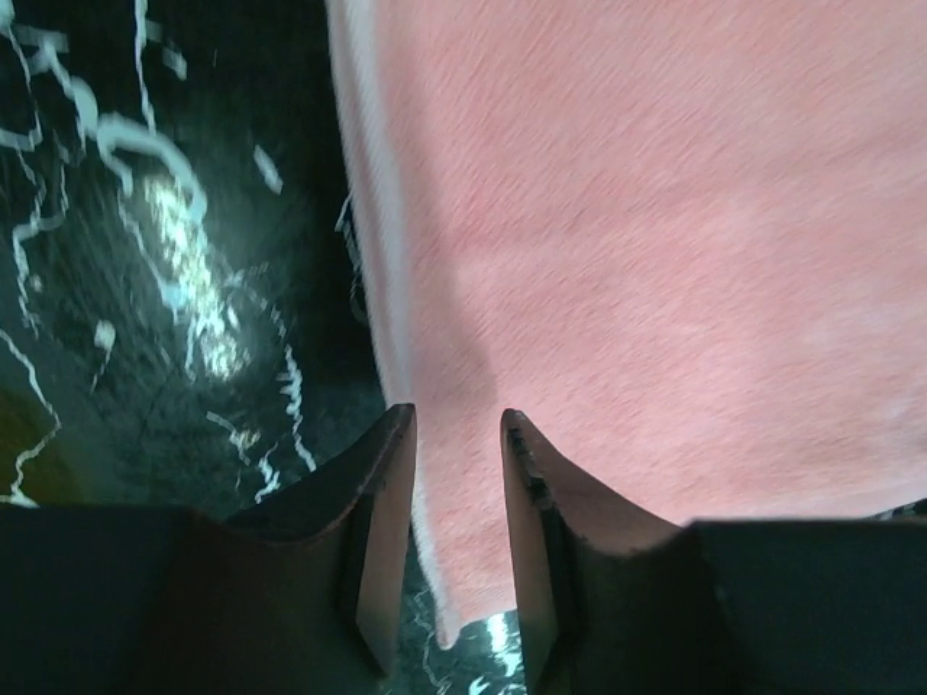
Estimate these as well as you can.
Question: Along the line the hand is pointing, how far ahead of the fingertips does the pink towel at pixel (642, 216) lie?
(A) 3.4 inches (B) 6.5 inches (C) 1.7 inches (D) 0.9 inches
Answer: (C)

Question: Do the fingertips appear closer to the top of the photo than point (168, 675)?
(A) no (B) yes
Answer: (B)

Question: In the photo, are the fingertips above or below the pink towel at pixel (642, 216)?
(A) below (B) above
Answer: (A)

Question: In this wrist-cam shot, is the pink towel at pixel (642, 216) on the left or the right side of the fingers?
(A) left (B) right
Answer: (B)

